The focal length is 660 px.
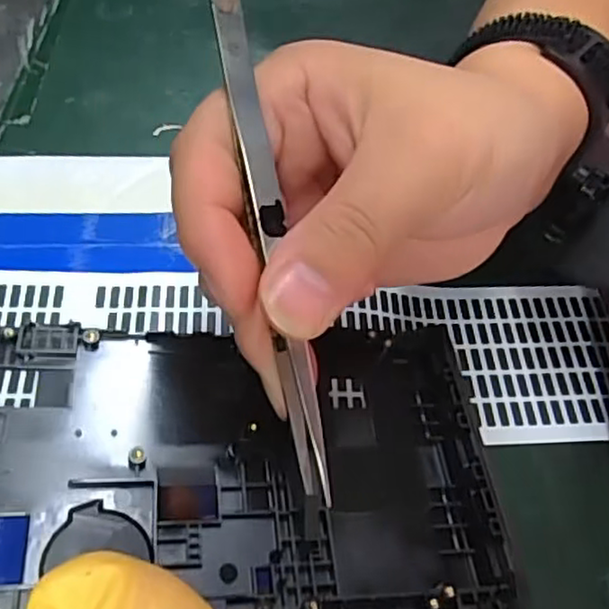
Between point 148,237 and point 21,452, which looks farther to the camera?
point 148,237

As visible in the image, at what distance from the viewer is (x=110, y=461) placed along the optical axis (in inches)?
5.90

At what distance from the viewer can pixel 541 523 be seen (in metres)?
0.232

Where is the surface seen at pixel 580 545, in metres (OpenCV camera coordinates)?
(0.092, 0.080, 0.230)

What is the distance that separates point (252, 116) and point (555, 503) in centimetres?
17.1

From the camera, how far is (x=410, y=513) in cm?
16.1

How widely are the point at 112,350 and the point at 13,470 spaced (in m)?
0.037

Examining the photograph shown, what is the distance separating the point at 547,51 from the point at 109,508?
0.612ft

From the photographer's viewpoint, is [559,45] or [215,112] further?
[559,45]

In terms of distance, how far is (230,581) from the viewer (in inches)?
5.56

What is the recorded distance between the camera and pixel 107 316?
239 mm

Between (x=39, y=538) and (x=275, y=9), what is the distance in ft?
1.011

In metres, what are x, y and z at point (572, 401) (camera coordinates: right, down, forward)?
(0.100, 0.036, 0.253)

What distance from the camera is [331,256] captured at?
0.139m

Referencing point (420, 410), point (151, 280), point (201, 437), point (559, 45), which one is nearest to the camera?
point (201, 437)

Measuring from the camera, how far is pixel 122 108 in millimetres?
305

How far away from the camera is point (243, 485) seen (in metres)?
0.154

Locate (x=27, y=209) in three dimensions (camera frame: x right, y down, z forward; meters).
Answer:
(-0.113, -0.039, 0.262)

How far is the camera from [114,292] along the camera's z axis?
244 millimetres

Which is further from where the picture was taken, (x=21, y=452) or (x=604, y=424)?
(x=604, y=424)

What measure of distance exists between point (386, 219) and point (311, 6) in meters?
0.268

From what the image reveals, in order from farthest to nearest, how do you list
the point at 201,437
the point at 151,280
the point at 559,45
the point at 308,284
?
the point at 151,280
the point at 559,45
the point at 201,437
the point at 308,284

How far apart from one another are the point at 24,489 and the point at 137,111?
0.210m
